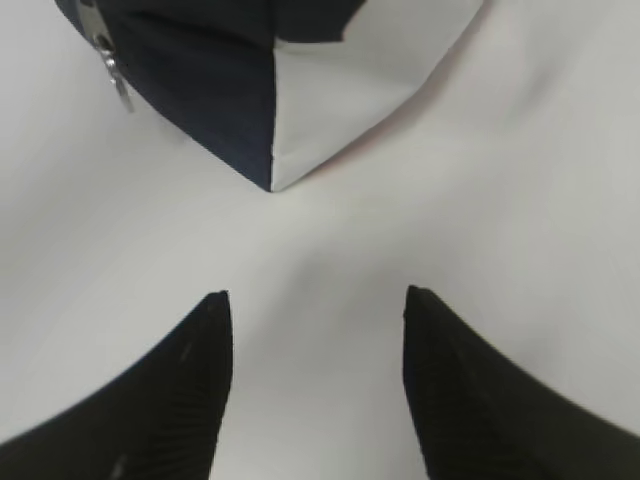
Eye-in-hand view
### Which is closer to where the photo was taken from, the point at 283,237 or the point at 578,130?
The point at 283,237.

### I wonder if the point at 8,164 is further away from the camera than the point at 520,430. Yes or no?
Yes.

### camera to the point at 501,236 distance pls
9.6 in.

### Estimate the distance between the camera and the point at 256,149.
8.0 in.

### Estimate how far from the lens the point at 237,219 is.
9.2 in.

